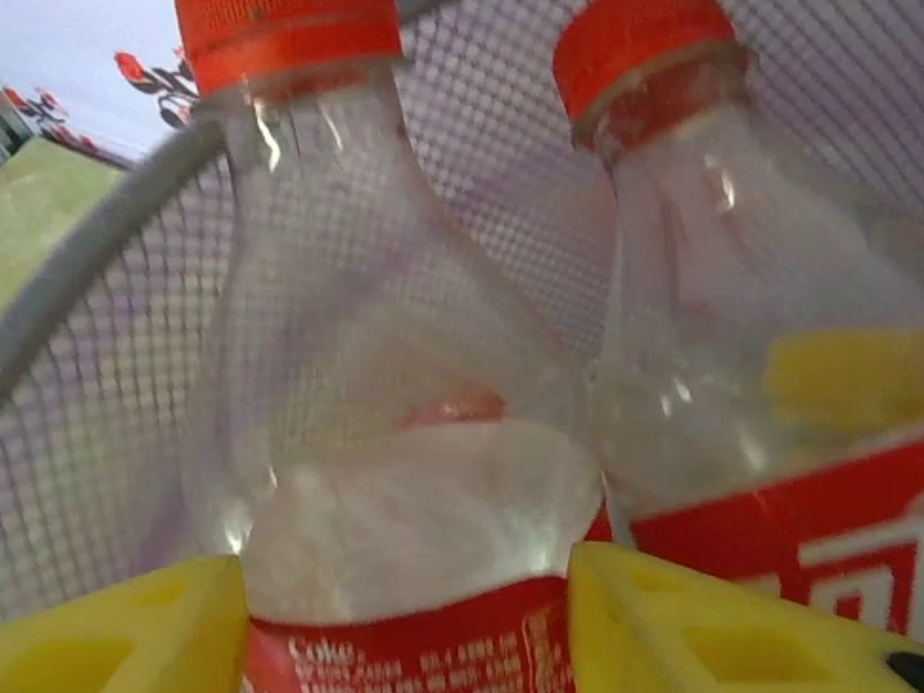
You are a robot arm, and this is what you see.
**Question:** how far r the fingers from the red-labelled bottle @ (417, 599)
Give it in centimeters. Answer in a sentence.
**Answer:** Right now, the red-labelled bottle @ (417, 599) is 0.8cm from the gripper tips.

